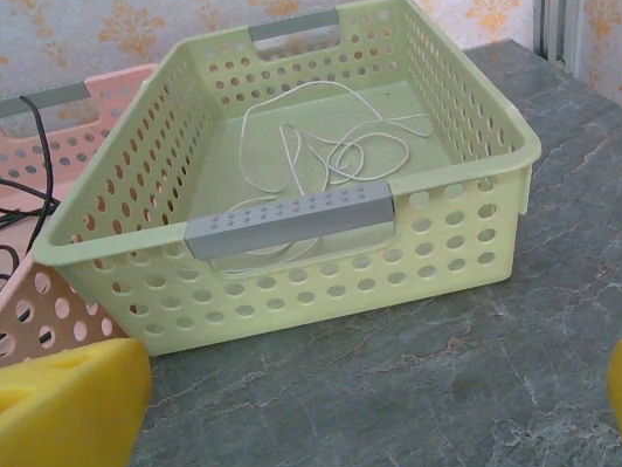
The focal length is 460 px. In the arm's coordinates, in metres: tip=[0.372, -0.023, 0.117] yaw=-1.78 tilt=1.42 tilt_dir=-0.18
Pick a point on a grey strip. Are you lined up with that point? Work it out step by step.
Grey strip: at (292, 219)
Going straight down, the gripper lands: below the picture
Offset right in the picture: about -0.036 m
Offset up in the picture: about 0.078 m
Picture right, in the arm's axes = (cos(yaw), sin(yaw)) = (cos(-1.78), sin(-1.78)) = (-0.208, -0.978)
Picture up, in the arm's axes = (-sin(yaw), cos(yaw)) = (0.978, -0.208)
Move = offset right * picture right + offset up * picture up = -0.036 * (-0.208, -0.978) + 0.078 * (0.978, -0.208) = (0.084, 0.019) m
Goal = tip + move = (0.372, -0.023) + (0.084, 0.019) = (0.456, -0.004) m
Length of the move = sqrt(0.084^2 + 0.019^2) = 0.086 m
Lined up (within 0.02 m)? 0.086 >= 0.02, so no
